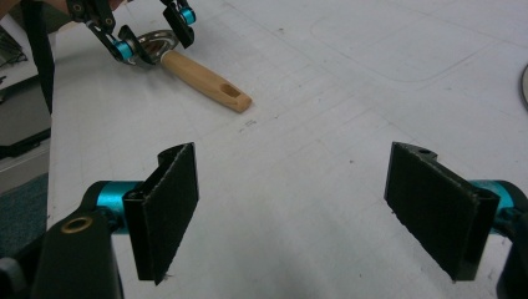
A grasp on the wooden handle requires a jaw opening of about 0.021 meters.
The distance from the camera to the wooden handle is 0.250 meters.
